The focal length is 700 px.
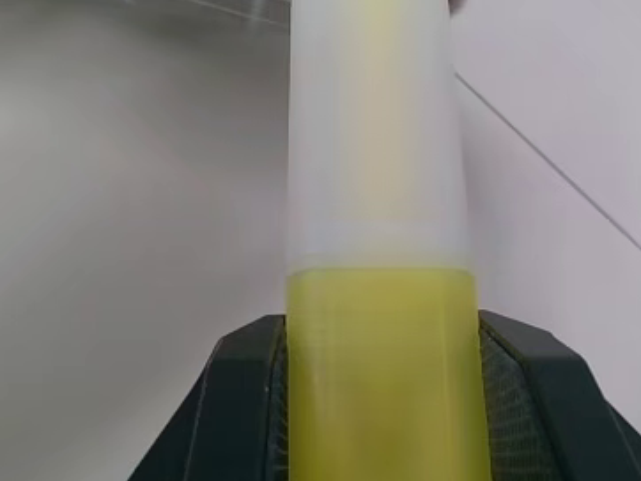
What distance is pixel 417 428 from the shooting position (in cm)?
8.1

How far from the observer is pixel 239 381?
0.237 ft

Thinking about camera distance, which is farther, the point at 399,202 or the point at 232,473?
the point at 399,202

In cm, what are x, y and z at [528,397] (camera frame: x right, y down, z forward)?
(2.1, 1.6, 7.1)

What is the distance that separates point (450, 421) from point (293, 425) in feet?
0.06

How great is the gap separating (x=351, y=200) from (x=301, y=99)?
0.061ft

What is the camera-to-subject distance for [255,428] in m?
0.07

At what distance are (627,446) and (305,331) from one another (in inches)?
1.52

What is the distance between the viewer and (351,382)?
0.08 meters

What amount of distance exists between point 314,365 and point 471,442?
2.1cm

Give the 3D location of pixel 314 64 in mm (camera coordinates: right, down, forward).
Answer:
(-1, -26, 104)

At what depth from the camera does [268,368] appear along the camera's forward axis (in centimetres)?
7.4

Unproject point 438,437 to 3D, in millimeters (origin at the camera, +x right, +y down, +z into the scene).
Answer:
(14, 23, 81)

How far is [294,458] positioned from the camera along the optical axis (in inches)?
3.20

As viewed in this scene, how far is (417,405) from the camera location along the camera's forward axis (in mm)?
82

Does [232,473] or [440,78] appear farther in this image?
[440,78]

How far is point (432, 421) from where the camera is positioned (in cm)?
8.1

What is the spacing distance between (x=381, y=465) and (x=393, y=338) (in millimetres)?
15

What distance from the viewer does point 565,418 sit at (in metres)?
0.07

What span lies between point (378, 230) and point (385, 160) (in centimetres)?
1.1
